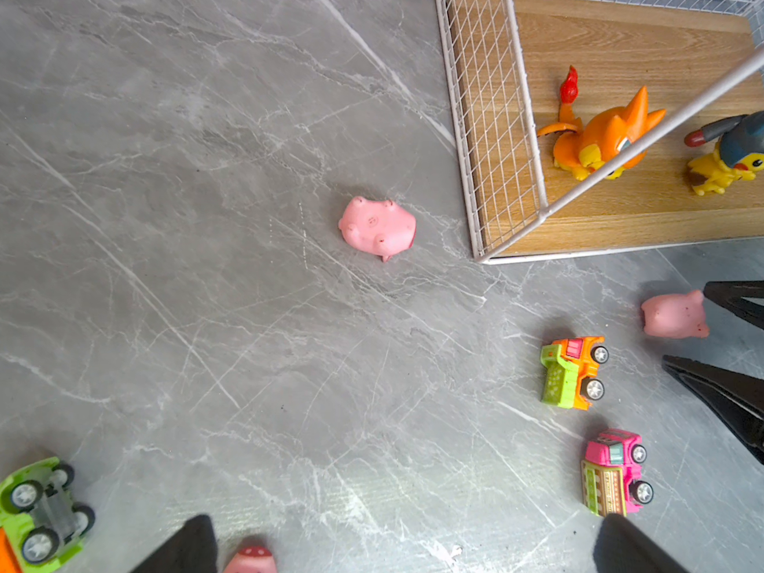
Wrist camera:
The horizontal and vertical correction to target the pig at x=378, y=226 is 2 centimetres to the left and 3 centimetres up.
Ignoring sideways offset, the orange car at x=571, y=359 is ahead of the fingertips along the gripper's axis by 15 centimetres.
To be level with the pink car at x=617, y=491, the gripper must still advance 11 centimetres.
Measured against the claw, the pink car at x=617, y=491 lies right.
I need to move sideways to line up with the orange car at x=571, y=359, and the move is 11 centimetres to the right.
The left/right displacement of the green car at x=47, y=522 relative to the tool tip is 17 centimetres to the left.
The forward distance from the fingertips along the gripper's axis to the green car at x=47, y=522 is 6 centimetres.
